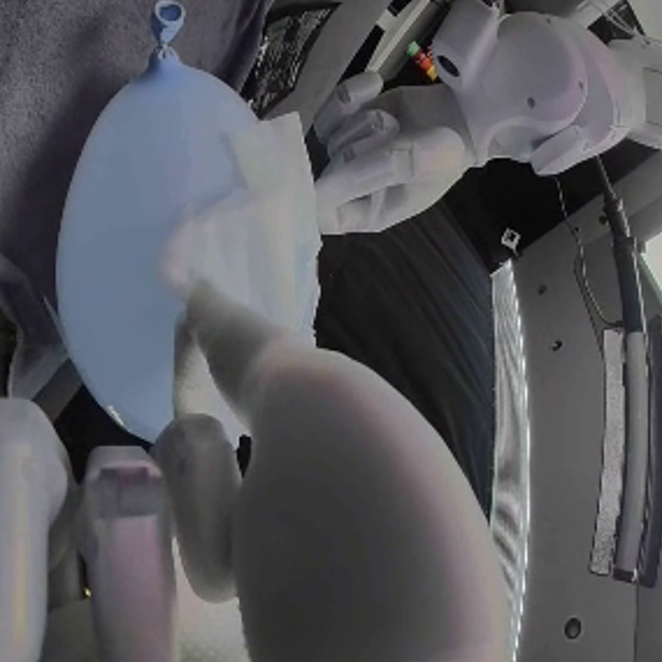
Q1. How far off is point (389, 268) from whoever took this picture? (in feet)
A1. Approximately 4.9 feet

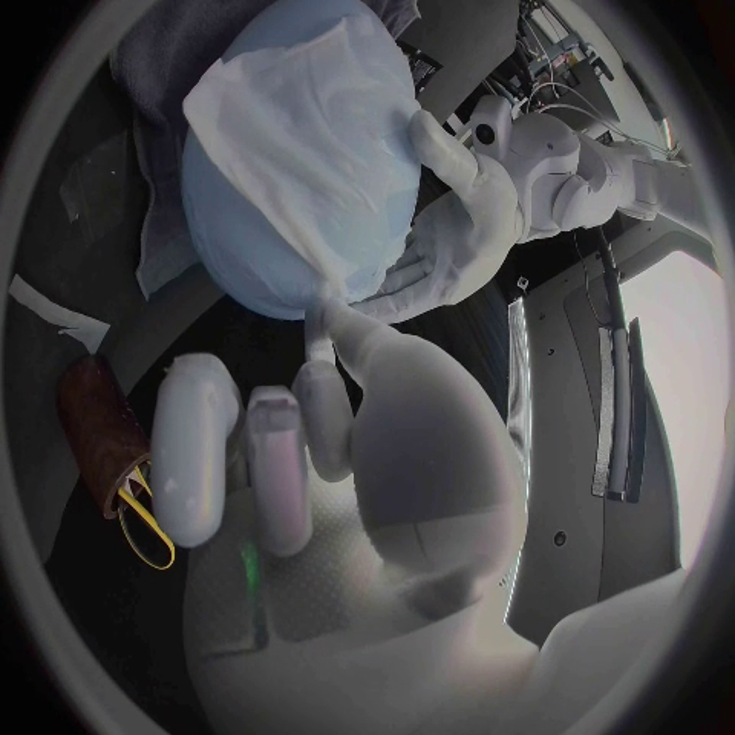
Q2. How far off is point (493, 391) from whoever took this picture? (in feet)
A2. Approximately 4.8 feet

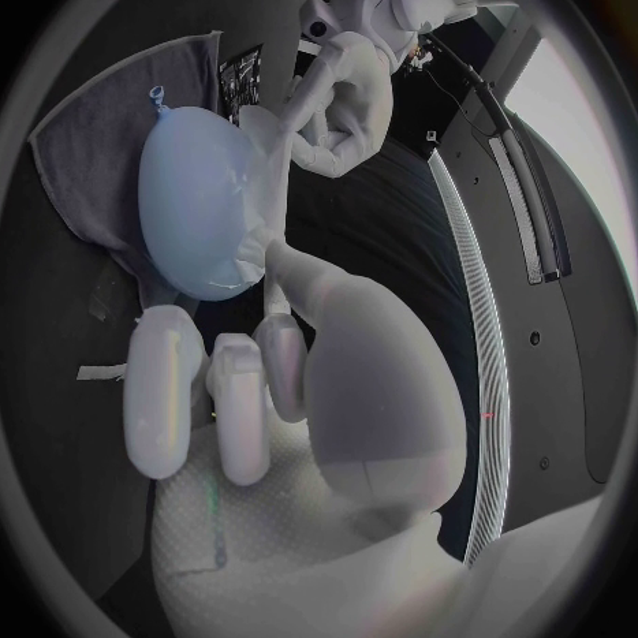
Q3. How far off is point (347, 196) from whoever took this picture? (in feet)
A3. Approximately 3.7 feet

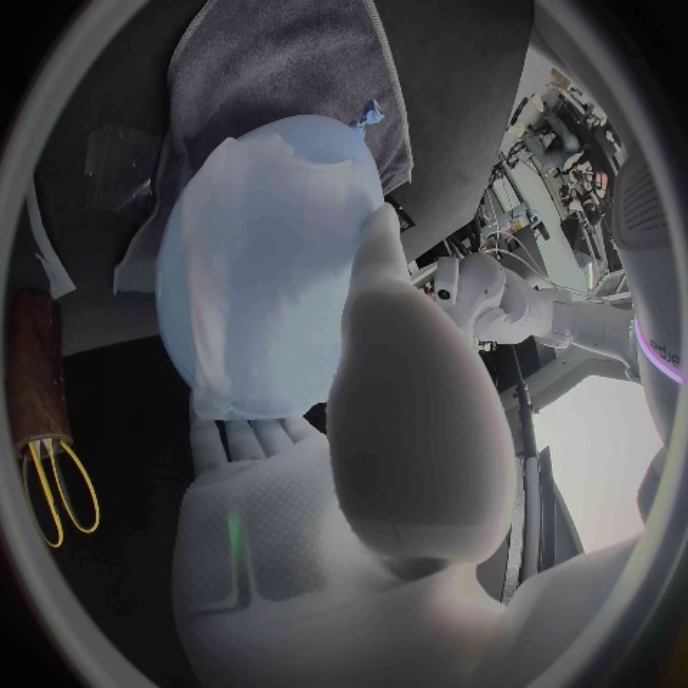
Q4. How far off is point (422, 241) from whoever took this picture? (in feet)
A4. Approximately 1.7 feet

